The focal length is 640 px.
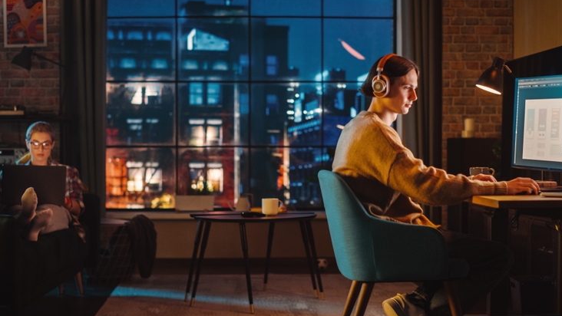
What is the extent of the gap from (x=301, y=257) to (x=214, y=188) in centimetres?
128

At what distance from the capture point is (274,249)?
17.8ft

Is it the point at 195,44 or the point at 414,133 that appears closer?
the point at 414,133

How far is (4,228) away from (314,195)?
3624 mm

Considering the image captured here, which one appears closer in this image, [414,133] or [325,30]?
[414,133]

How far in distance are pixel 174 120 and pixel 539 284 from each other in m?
3.45

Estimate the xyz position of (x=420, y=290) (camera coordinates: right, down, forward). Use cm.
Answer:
(57, 54, 260)

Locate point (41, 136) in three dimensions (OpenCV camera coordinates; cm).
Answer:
(-148, -13, 391)

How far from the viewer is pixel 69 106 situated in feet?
17.2

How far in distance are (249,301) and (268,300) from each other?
378mm

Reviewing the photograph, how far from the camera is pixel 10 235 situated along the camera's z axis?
9.13ft

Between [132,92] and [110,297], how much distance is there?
10.7 ft

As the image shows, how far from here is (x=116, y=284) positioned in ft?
14.7

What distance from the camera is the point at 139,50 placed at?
7.28 meters

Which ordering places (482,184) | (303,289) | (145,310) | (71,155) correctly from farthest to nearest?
1. (71,155)
2. (303,289)
3. (145,310)
4. (482,184)

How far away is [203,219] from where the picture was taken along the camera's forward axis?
12.1ft

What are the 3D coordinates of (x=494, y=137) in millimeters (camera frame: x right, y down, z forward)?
(1748, -166, 5256)

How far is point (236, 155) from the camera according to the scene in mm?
6212

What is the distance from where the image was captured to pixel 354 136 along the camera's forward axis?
2.48m

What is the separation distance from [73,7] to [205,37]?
2000 mm

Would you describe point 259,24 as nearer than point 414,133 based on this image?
No

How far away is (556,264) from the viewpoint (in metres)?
3.25

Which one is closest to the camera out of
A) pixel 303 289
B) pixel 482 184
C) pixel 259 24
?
pixel 482 184
